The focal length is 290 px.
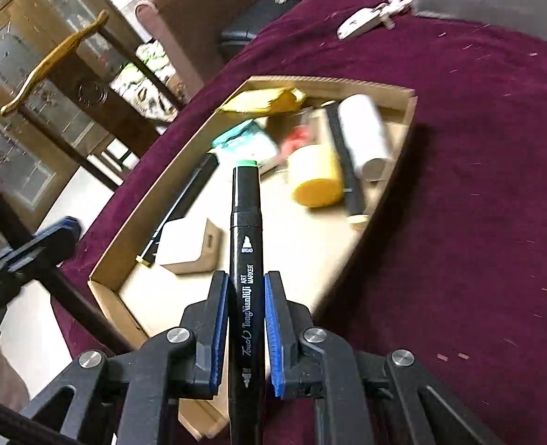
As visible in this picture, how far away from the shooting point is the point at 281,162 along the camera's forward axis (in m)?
0.261

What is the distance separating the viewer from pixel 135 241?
0.890 ft

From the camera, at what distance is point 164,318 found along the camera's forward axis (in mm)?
228

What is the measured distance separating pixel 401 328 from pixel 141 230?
0.824 ft

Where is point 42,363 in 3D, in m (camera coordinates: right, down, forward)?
(-1.522, 0.997, 1.298)

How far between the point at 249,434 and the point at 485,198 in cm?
21.5

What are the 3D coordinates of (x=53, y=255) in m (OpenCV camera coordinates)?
(-0.111, 0.018, 0.115)

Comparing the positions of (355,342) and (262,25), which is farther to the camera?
(262,25)

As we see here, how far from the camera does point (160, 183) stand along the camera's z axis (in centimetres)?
27.8

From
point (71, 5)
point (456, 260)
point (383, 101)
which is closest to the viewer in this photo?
point (456, 260)

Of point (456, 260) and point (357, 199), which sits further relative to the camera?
point (357, 199)

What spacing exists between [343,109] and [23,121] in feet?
9.938

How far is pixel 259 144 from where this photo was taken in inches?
10.25

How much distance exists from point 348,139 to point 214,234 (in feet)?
0.449

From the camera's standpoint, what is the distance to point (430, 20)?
301 mm

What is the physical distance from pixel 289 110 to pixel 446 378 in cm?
26.6

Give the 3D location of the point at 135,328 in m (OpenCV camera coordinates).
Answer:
(-0.121, 0.096, 0.224)

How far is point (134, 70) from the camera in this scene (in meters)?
1.905

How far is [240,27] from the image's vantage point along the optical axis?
111.9 cm

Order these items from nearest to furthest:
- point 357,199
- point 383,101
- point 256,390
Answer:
point 256,390 → point 357,199 → point 383,101

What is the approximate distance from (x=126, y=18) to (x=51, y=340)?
3.101 m

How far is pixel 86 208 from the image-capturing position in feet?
6.263

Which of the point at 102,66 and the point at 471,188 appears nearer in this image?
the point at 471,188
